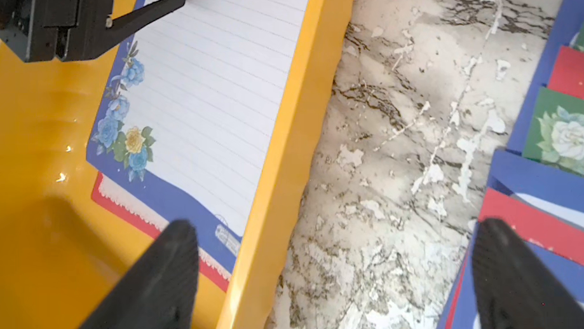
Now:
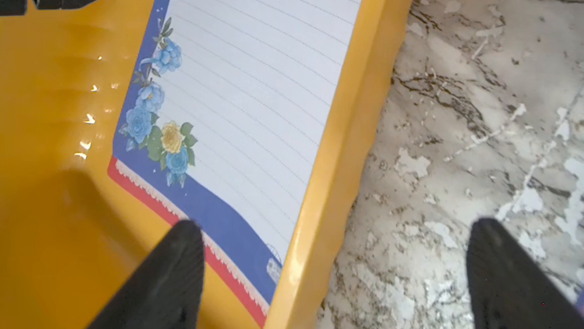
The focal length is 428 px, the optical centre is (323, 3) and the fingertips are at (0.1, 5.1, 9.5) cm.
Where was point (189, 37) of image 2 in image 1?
[152, 56]
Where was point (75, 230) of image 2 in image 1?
[54, 248]
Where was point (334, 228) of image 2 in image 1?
[286, 211]
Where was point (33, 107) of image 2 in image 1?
[22, 137]
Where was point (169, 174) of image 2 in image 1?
[131, 171]
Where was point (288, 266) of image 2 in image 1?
[245, 241]
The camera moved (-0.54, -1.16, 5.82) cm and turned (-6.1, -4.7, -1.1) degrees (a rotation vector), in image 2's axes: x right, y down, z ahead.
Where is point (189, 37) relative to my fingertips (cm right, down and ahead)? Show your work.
Same point in image 1: (152, 56)
Lens distortion: small, but non-square pixels can throw off triangulation
Estimated depth ~ 26.1 cm
Right of the camera ~ -8.2 cm
Down from the camera ~ 1.9 cm
From the fingertips = (right, down, depth) - fingertips = (-8.2, 1.9, 26.1) - (0.1, 5.1, 9.5) = (-8.3, -3.2, 16.6) cm
Would closing now pinch that exact spot? no
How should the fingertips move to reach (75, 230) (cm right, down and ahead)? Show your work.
Same point in image 1: (54, 248)
Lens distortion: small
Corrected for the turn = (54, 248) rotated by (6.1, 4.7, 1.1) degrees = (109, 177)
Parallax in y = 177 - 230 = -53 px
Pixels from centre = 177 - 3 = 174 px
Depth = (focal length * move down - pixels from centre * move ahead) / parallax = (428 * (-1.16) - 174 * 5.82) / (-53) = (-496.48 - 1012.68) / (-53) = -1509.16 / (-53) = 28.5 cm
Right of the camera ~ -16.6 cm
Down from the camera ~ 14.1 cm
From the fingertips = (right, down, depth) - fingertips = (-16.6, 14.1, 28.5) - (0.1, 5.1, 9.5) = (-16.7, 9.0, 19.0) cm
Would closing now pinch that exact spot? no
